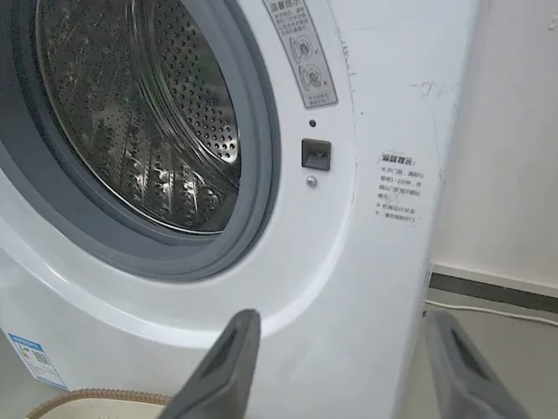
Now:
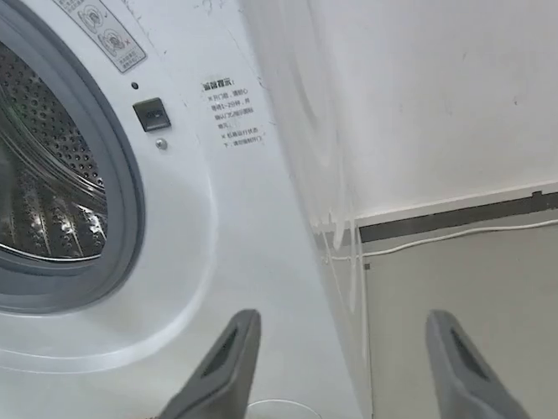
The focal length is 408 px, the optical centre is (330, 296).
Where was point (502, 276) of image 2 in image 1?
[554, 379]
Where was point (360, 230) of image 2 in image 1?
[432, 276]
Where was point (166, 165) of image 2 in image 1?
[307, 201]
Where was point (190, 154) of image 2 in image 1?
[336, 203]
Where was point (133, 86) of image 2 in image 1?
[311, 123]
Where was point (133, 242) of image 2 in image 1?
[242, 249]
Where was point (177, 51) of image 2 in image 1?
[373, 116]
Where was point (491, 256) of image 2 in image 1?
[549, 354]
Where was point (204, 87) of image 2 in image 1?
[383, 157]
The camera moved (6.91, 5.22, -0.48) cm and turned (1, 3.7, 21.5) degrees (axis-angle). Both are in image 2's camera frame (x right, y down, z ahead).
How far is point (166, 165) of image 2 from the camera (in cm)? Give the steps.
In image 1: (307, 201)
Lens distortion: small
Corrected for the turn = (307, 201) rotated by (-1, -3.7, -21.5) degrees = (249, 228)
Disparity in x = 249 − 166 = 83 px
Pixels from centre = 249 − 330 = -81 px
Depth = (focal length × move right − pixels from centre × move ahead) ÷ disparity = (408 × 6.91 − (-81) × (-0.48)) ÷ 83 = (2819.28 − 38.88) ÷ 83 = 2780.4 ÷ 83 = 33.5 cm
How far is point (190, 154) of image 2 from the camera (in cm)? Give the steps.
In image 1: (336, 203)
Lens distortion: small
Corrected for the turn = (336, 203) rotated by (-1, -3.7, -21.5) degrees = (277, 219)
Disparity in x = 277 − 190 = 87 px
Pixels from centre = 277 − 330 = -53 px
Depth = (focal length × move right − pixels from centre × move ahead) ÷ disparity = (408 × 6.91 − (-53) × (-0.48)) ÷ 87 = (2819.28 − 25.44) ÷ 87 = 2793.84 ÷ 87 = 32.1 cm
